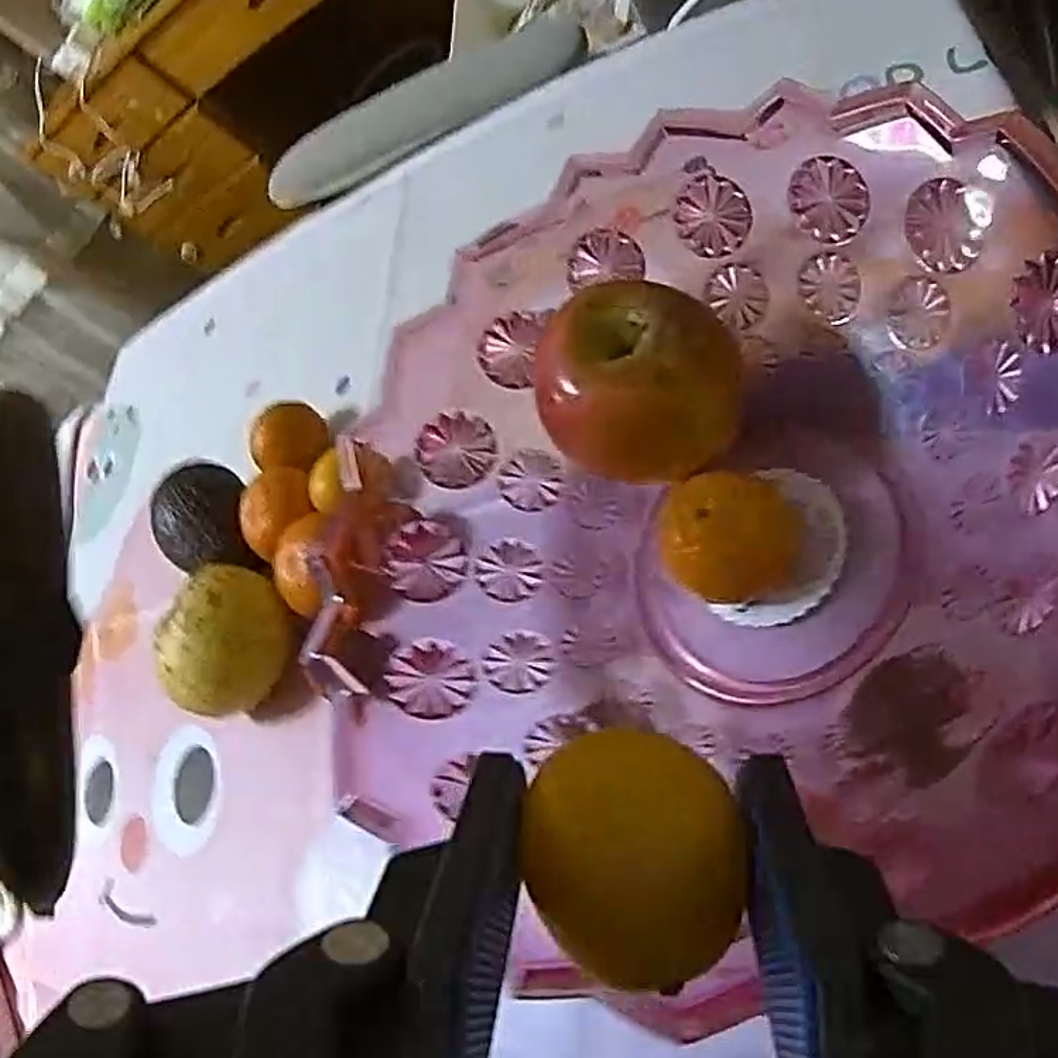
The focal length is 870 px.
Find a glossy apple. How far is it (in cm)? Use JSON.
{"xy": [637, 373], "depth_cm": 24.2}
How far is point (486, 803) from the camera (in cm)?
10.5
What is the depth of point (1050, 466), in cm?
21.9
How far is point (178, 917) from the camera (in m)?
0.36
